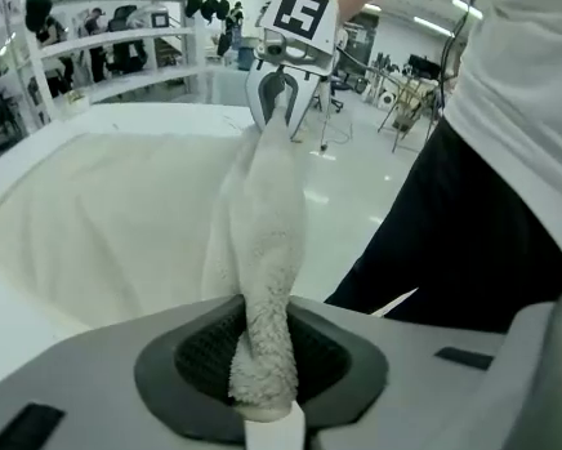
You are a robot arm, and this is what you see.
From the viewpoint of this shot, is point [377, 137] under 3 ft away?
no
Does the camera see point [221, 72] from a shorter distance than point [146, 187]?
no
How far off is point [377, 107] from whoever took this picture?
11.0 ft
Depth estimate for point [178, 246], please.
0.5 ft
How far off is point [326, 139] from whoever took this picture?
6.8 ft
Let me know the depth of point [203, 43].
5.4 ft
